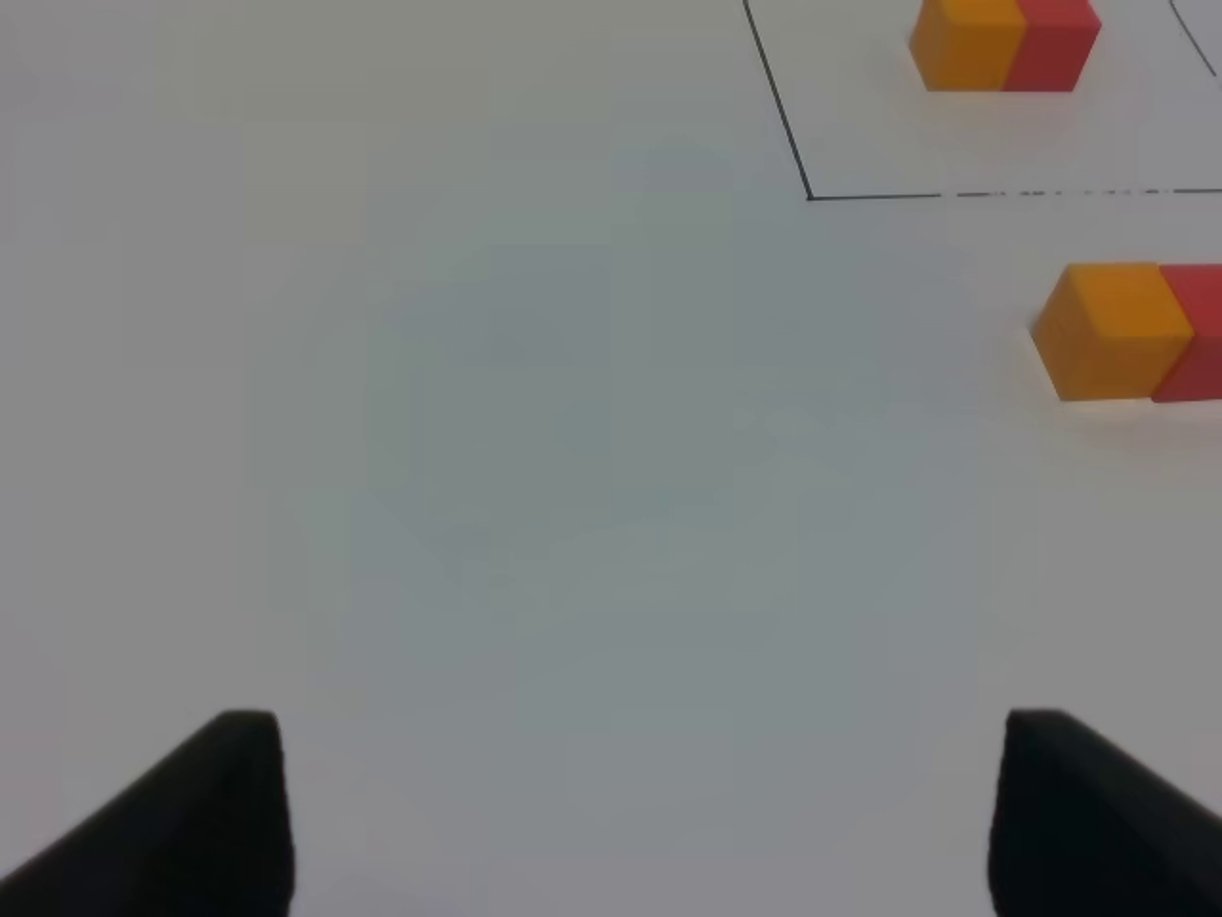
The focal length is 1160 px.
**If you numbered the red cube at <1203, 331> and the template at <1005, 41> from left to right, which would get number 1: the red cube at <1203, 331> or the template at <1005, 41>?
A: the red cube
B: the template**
B: the template

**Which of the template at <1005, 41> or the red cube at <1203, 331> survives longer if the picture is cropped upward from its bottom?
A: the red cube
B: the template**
B: the template

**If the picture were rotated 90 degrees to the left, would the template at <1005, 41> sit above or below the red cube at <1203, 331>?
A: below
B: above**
A: below

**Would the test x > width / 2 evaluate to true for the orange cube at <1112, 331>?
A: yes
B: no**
A: yes

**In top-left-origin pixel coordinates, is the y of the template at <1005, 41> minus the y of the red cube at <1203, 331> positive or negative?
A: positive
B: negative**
B: negative

